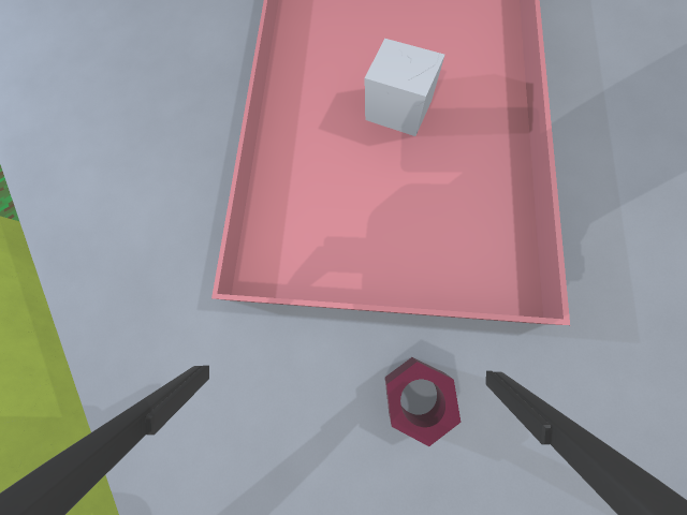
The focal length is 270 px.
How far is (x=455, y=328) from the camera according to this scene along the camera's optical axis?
15.1 cm

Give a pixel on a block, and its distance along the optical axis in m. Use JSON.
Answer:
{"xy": [400, 86], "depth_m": 0.146}

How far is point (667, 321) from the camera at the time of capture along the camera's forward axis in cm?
14.2

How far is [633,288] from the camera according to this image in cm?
14.7

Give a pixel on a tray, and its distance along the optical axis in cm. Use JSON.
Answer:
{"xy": [390, 187], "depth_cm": 16.9}

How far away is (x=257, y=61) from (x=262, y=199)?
0.303 feet

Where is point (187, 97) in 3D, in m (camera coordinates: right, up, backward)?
(-0.116, 0.119, -0.202)

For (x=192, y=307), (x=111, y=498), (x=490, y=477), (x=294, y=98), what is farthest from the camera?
(x=111, y=498)

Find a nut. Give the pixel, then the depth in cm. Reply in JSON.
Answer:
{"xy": [430, 420], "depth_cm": 13.3}

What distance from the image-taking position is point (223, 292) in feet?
0.509

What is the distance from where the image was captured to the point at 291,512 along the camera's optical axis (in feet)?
0.457

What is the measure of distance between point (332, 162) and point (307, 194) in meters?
0.027

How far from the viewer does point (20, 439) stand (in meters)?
0.389

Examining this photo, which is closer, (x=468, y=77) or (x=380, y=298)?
(x=380, y=298)

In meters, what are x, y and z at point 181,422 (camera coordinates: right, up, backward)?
(-0.091, -0.093, -0.154)

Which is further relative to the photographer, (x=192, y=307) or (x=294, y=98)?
(x=294, y=98)

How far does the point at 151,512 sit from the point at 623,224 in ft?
0.994

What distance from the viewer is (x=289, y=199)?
0.174m

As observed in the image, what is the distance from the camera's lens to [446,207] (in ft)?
0.536

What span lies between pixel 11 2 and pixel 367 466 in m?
0.466
